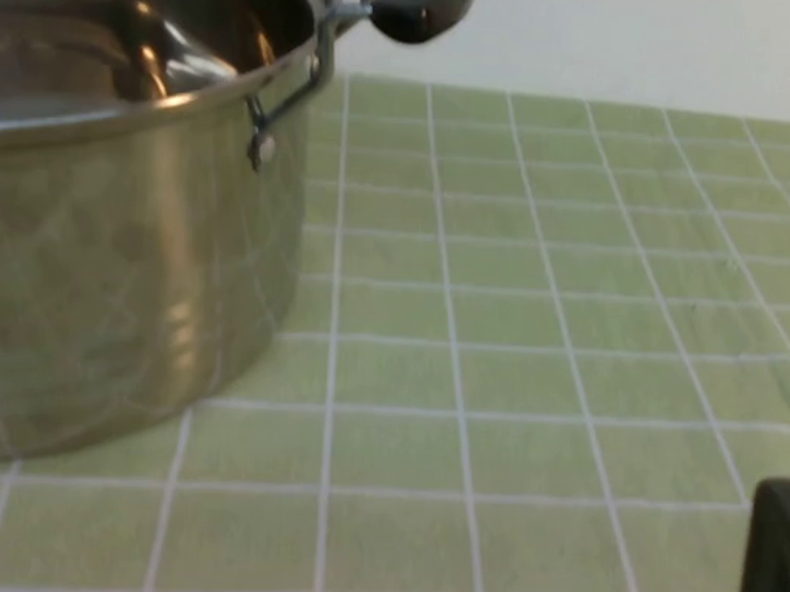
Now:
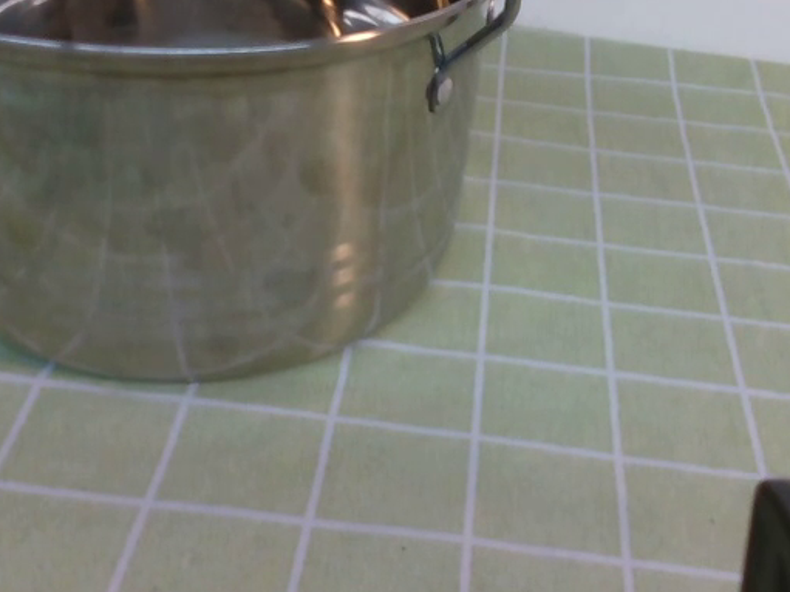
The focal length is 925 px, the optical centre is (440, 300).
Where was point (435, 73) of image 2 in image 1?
[255, 133]
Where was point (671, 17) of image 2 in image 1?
[508, 63]
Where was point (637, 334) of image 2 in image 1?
[485, 372]
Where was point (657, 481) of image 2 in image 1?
[508, 517]
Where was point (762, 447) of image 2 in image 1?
[608, 474]
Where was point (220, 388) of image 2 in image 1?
[50, 463]
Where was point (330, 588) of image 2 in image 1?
out of view
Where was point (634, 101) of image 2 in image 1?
[477, 145]
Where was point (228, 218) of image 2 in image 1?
[41, 285]
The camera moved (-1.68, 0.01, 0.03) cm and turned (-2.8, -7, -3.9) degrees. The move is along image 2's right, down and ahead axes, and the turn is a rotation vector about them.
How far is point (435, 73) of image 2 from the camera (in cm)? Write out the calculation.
In image 1: (255, 133)
Lens distortion: small
Corrected for the turn = (255, 133) rotated by (2.8, 7, 3.9) degrees = (382, 81)
Disparity in x = 382 - 435 = -53 px
Pixels from centre = 382 - 440 = -58 px
Depth = (focal length * move right - pixels from centre * move ahead) / disparity = (925 * (-1.68) - (-58) * 0.03) / (-53) = (-1554 - (-1.74)) / (-53) = -1552.26 / (-53) = 29.3 cm
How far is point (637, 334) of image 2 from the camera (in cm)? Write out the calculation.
In image 1: (485, 372)
Lens distortion: small
Corrected for the turn = (485, 372) rotated by (2.8, 7, 3.9) degrees = (596, 334)
Disparity in x = 596 - 637 = -41 px
Pixels from centre = 596 - 440 = 156 px
Depth = (focal length * move right - pixels from centre * move ahead) / disparity = (925 * (-1.68) - 156 * 0.03) / (-41) = (-1554 - 4.68) / (-41) = -1558.68 / (-41) = 38.0 cm
